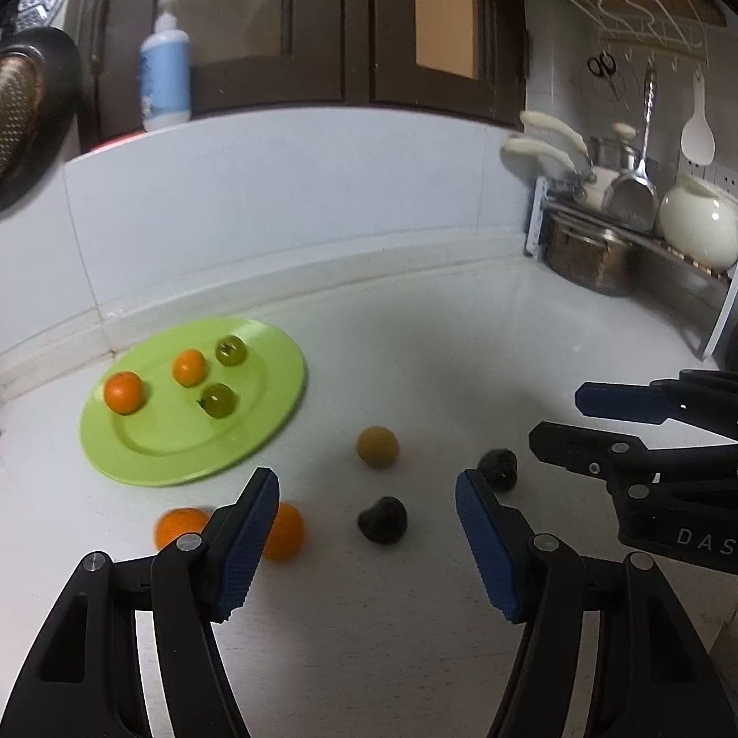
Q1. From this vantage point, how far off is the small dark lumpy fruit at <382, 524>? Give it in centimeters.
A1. 17.9 centimeters.

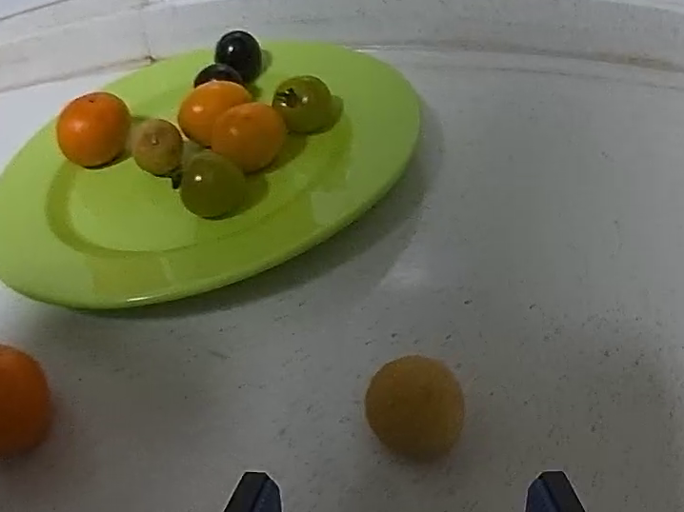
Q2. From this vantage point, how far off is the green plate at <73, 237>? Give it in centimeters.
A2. 22.6 centimeters.

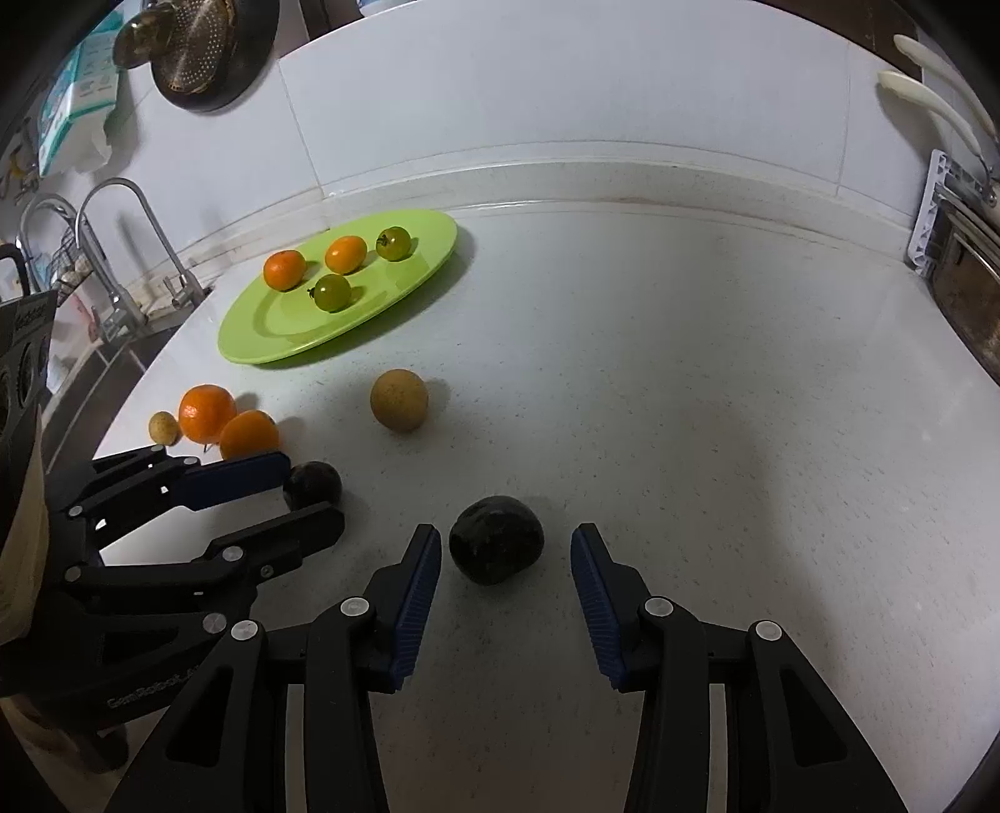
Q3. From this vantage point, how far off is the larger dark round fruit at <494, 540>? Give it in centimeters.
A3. 11.2 centimeters.

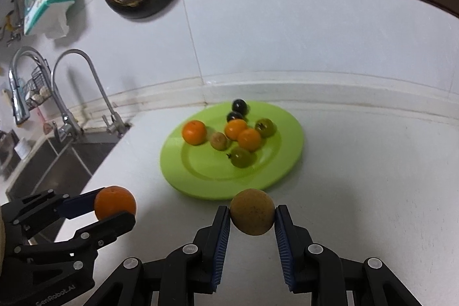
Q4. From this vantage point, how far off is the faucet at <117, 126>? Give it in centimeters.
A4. 40.3 centimeters.

